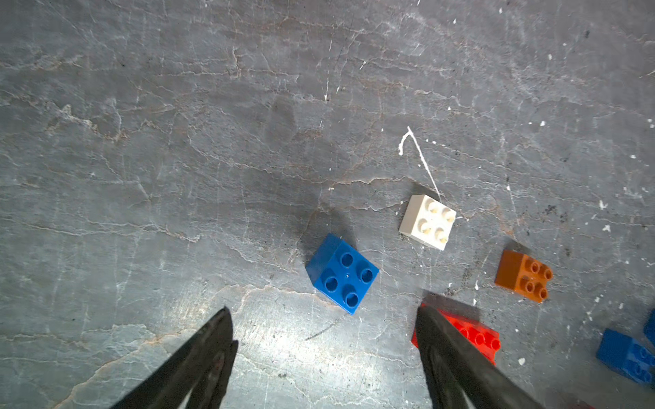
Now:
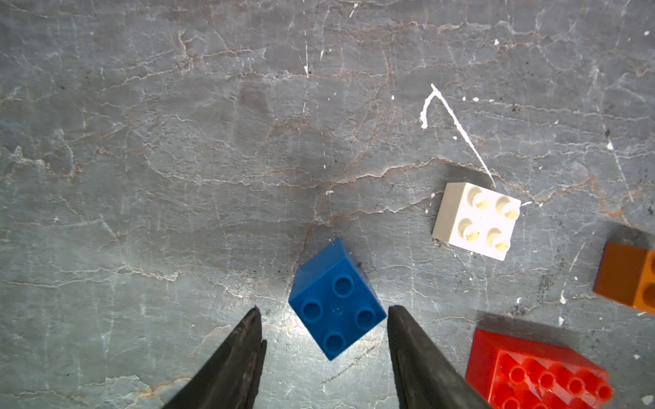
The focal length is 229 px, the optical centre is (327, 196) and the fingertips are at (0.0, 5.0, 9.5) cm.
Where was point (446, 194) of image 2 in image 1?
[411, 202]
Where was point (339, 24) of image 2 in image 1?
[352, 72]
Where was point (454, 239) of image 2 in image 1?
[414, 232]
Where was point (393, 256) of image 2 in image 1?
[371, 243]
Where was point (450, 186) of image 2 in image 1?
[413, 197]
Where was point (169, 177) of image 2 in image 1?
[206, 156]
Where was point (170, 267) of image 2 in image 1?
[193, 230]
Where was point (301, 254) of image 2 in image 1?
[304, 232]
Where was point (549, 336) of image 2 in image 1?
[467, 312]
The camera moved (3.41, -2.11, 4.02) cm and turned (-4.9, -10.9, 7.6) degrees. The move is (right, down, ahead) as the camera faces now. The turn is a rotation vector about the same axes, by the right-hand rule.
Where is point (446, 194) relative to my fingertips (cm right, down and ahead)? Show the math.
Same point in image 1: (411, 202)
Lens distortion: small
Corrected for the turn = (411, 202) rotated by (4.9, 10.9, -7.6) degrees = (464, 167)
Disparity in y = 167 − 194 = -27 px
Pixels from centre = 167 − 196 = -29 px
Depth = (focal length × move down − pixels from centre × move ahead) ÷ disparity = (229 × (-2.11) − (-29) × 4.02) ÷ (-27) = (-483.19 − (-116.58)) ÷ (-27) = -366.61 ÷ (-27) = 13.6 cm
Right of the camera = (x − centre x) × depth ÷ focal length = (446 − 327) × 13.6 ÷ 229 = 7.1 cm
Down from the camera = (y − centre y) × depth ÷ focal length = (194 − 196) × 13.6 ÷ 229 = -0.1 cm
From the fingertips = (right, down, depth) − fingertips = (7.1, -0.1, 13.6) − (0.0, 5.0, 9.5) = (7.1, -5.1, 4.1) cm
Is that point where the fingertips would close? no
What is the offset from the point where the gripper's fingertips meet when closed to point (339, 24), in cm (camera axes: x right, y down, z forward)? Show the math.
Same point in image 1: (352, 72)
Lens distortion: small
Corrected for the turn = (352, 72) rotated by (4.9, 10.9, -7.6) degrees = (380, 35)
Disparity in x = 380 − 339 = 41 px
Pixels from centre = 380 − 327 = 53 px
Depth = (focal length × move right − pixels from centre × move ahead) ÷ disparity = (229 × 3.41 − 53 × 4.02) ÷ 41 = (780.89 − 213.06) ÷ 41 = 567.83 ÷ 41 = 13.8 cm
Right of the camera ≈ 0.8 cm
Down from the camera ≈ -9.6 cm
From the fingertips = (right, down, depth) − fingertips = (0.8, -9.6, 13.8) − (0.0, 5.0, 9.5) = (0.8, -14.6, 4.3) cm
Is that point where the fingertips would close? no
